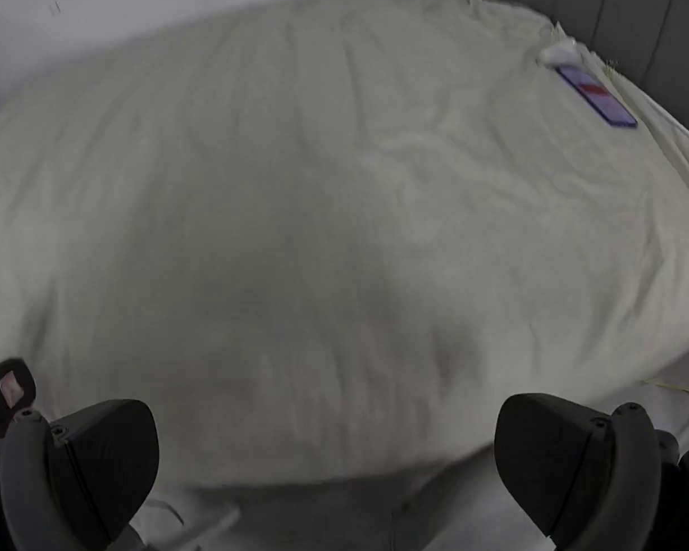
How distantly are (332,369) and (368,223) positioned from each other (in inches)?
4.53

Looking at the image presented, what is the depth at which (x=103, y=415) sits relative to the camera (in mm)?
62

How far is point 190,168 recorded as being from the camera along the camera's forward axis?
0.944 feet

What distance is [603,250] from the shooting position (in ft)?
0.74

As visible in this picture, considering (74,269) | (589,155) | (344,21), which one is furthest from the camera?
(344,21)

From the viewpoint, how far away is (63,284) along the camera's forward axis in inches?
8.75

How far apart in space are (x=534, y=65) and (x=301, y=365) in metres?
0.57

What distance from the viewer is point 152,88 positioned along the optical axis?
15.63 inches

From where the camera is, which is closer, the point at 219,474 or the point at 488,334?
the point at 219,474

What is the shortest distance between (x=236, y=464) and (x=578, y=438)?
0.585ft

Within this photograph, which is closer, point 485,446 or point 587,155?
point 485,446

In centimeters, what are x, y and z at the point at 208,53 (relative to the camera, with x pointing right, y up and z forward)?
(-25.2, 40.8, 45.9)

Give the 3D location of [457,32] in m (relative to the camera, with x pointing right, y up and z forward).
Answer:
(0.226, 0.460, 0.469)

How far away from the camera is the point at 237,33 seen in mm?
517

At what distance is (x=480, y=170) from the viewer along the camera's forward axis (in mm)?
274

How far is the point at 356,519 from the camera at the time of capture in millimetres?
151

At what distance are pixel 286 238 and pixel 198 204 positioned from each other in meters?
0.10

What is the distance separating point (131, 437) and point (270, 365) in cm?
12.7

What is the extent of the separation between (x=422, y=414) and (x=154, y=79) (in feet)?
2.03

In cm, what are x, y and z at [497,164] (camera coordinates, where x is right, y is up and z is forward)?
(15.2, 10.6, 27.8)

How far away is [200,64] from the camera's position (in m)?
0.43

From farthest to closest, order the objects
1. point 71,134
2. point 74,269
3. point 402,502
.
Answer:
1. point 71,134
2. point 74,269
3. point 402,502
